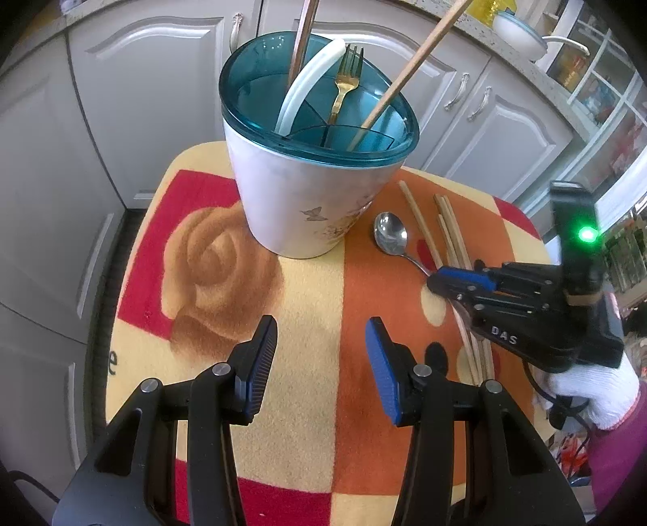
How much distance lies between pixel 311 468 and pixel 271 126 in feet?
0.775

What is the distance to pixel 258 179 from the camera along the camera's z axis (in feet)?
0.400

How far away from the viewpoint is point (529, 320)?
11.0 cm

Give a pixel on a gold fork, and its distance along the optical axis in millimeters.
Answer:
[343, 90], 153 millimeters

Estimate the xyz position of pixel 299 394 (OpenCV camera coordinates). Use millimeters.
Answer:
(-14, 90, 156)

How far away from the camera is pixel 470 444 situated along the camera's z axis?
55mm

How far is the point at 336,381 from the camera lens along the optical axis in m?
0.166

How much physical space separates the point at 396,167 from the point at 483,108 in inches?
20.43

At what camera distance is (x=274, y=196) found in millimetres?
130

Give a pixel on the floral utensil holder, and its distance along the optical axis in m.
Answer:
(307, 202), 0.128 m

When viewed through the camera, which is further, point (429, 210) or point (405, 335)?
point (429, 210)

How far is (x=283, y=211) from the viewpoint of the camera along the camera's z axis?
5.53 inches

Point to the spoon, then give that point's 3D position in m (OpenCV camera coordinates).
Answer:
[391,234], at (0.064, -0.027, 0.216)

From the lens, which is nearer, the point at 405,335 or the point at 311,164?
the point at 311,164

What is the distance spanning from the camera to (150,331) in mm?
150

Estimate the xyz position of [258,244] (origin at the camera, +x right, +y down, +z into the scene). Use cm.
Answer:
(-5.1, -1.7, 20.3)

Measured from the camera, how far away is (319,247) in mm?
189

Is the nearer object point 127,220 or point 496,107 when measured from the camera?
point 496,107

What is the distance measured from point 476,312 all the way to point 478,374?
0.327ft

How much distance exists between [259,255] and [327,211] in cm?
8.5
